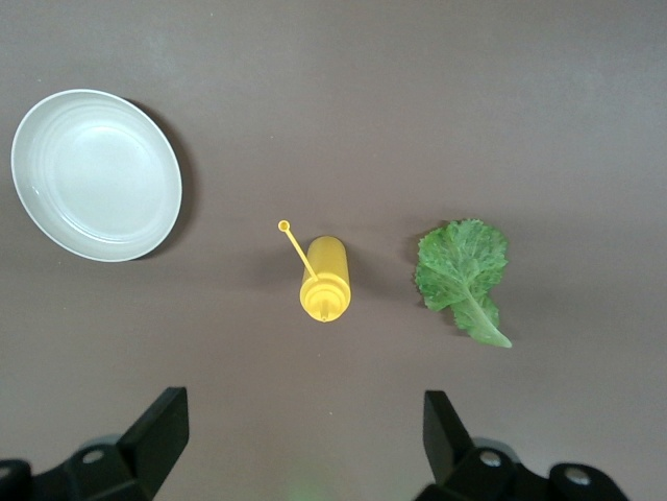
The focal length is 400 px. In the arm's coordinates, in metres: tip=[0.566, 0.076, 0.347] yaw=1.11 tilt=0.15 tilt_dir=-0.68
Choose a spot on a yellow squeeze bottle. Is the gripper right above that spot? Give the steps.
Yellow squeeze bottle: at (325, 284)
Where the gripper would land: (333, 226)
Error right in the picture ≈ -0.004 m
Error up in the picture ≈ -0.024 m
Picture right, in the arm's axes = (cos(yaw), sin(yaw)) = (cos(1.11), sin(1.11)) = (0.445, 0.896)
Picture up, in the arm's axes = (-sin(yaw), cos(yaw)) = (-0.896, 0.445)
Move = error right × picture right + error up × picture up = -0.004 × (0.445, 0.896) + (-0.024) × (-0.896, 0.445) = (0.020, -0.014) m
Goal = tip + move = (0.566, 0.076) + (0.020, -0.014) = (0.586, 0.062) m
Length of the move = √(0.020² + (-0.014)²) = 0.024 m
Lined up (within 0.02 m)? 0.024 ≥ 0.02, so no
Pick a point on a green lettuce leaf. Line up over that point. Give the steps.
Green lettuce leaf: at (462, 255)
Where the gripper would land: (333, 226)
Error right in the picture ≈ 0.155 m
Error up in the picture ≈ -0.034 m
Picture right, in the arm's axes = (cos(yaw), sin(yaw)) = (cos(1.11), sin(1.11)) = (0.445, 0.896)
Picture up, in the arm's axes = (-sin(yaw), cos(yaw)) = (-0.896, 0.445)
Move = error right × picture right + error up × picture up = 0.155 × (0.445, 0.896) + (-0.034) × (-0.896, 0.445) = (0.099, 0.124) m
Goal = tip + move = (0.566, 0.076) + (0.099, 0.124) = (0.665, 0.200) m
Length of the move = √(0.099² + 0.124²) = 0.159 m
Lined up already (within 0.02 m)? 0.159 ≥ 0.02, so no
